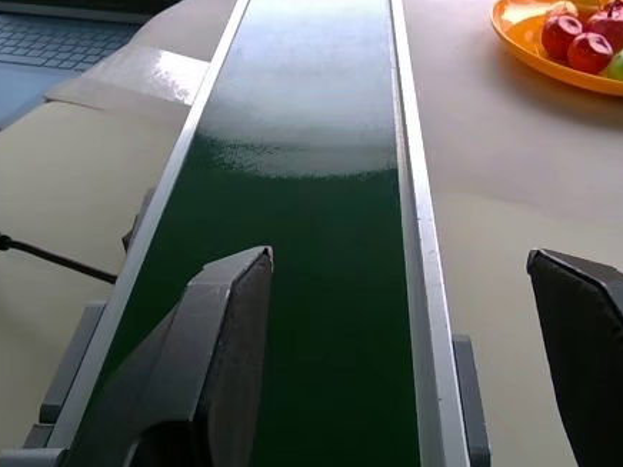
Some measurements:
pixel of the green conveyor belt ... (315,224)
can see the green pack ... N
